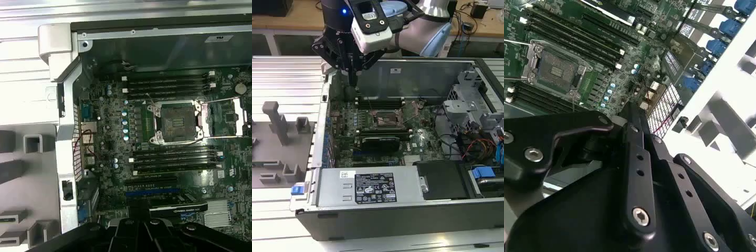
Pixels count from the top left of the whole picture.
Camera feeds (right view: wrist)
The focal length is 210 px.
Q: I need the actual distance from the socket at pixel x=557, y=68 to the surface at x=659, y=229, not the on-screen one.
A: 31.8 centimetres
Q: How far do you reckon the surface at x=594, y=71 is from the surface at x=754, y=11?
A: 23.2 centimetres
Q: What depth would a depth sensor at the camera report for the socket at pixel x=557, y=68?
A: 33.1 centimetres
Q: I'm wondering how far the surface at x=560, y=76 is from the surface at x=626, y=152.
A: 28.6 centimetres
Q: Which is nearest the camera out of the surface at x=560, y=76 and the surface at x=659, y=229?
A: The surface at x=659, y=229
Q: Report the depth value at the surface at x=754, y=11.
A: 16.1 centimetres
